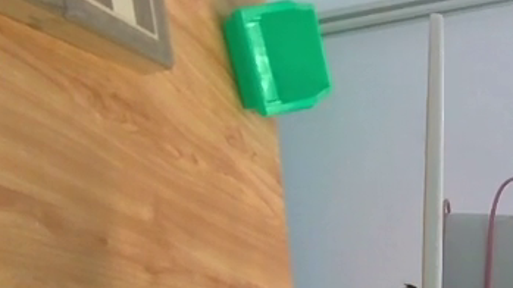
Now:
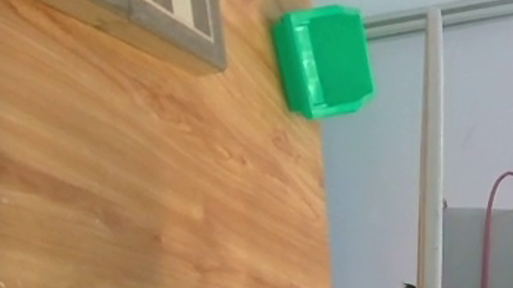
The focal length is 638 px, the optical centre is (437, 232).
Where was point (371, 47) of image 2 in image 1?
[326, 43]
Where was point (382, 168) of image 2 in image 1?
[342, 164]
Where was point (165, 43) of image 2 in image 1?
[105, 41]
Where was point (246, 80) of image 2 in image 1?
[195, 77]
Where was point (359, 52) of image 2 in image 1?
[314, 47]
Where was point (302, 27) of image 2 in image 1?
[253, 23]
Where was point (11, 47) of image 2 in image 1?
out of view
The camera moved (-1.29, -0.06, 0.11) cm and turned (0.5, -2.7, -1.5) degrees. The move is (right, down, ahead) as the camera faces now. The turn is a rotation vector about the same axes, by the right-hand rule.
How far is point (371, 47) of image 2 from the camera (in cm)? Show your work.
In image 1: (326, 43)
Lens distortion: small
Without the rotation = (326, 43) rotated by (-0.5, 2.7, 1.5) degrees = (362, 48)
Shift in x = 362 − 371 = -9 px, too small to triangulate
Estimated depth ≈ 98.2 cm
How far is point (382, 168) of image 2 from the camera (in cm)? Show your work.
In image 1: (342, 164)
Lens distortion: small
Without the rotation = (342, 164) rotated by (-0.5, 2.7, 1.5) degrees = (374, 168)
Shift in x = 374 − 382 = -8 px, too small to triangulate
Estimated depth ≈ 93.0 cm
